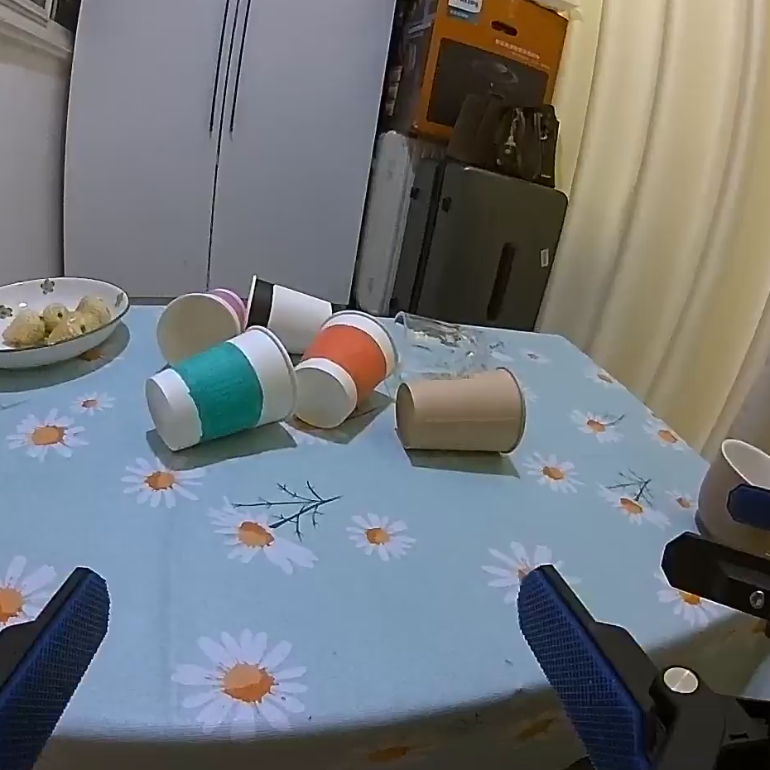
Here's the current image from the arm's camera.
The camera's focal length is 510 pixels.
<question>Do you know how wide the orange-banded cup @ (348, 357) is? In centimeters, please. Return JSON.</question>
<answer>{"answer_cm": 6}</answer>
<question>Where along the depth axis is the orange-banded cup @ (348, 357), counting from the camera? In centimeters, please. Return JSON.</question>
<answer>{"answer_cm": 39}</answer>
